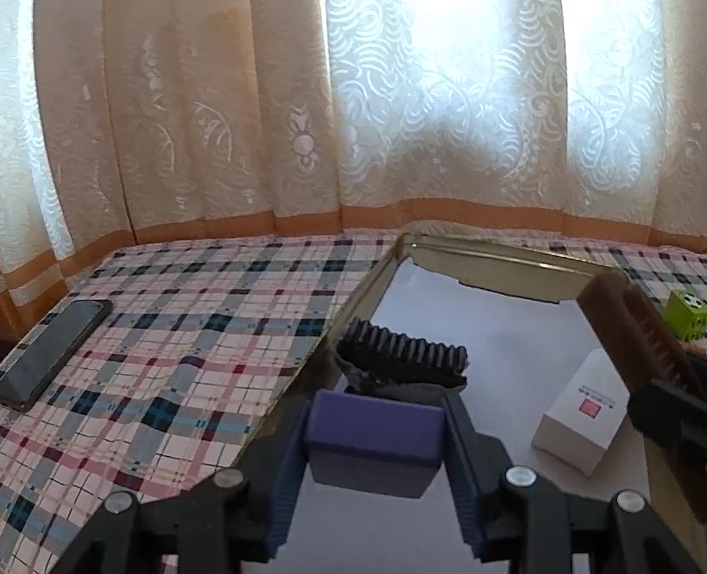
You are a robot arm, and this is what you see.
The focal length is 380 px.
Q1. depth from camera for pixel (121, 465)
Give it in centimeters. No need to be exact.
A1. 18 cm

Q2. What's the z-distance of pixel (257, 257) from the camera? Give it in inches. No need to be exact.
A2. 17 in

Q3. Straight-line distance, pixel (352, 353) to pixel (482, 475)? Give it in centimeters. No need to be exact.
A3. 12 cm

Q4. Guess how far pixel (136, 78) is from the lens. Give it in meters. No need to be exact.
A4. 0.37 m

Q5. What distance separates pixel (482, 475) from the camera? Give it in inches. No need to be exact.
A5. 3 in

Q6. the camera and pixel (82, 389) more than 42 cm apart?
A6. no

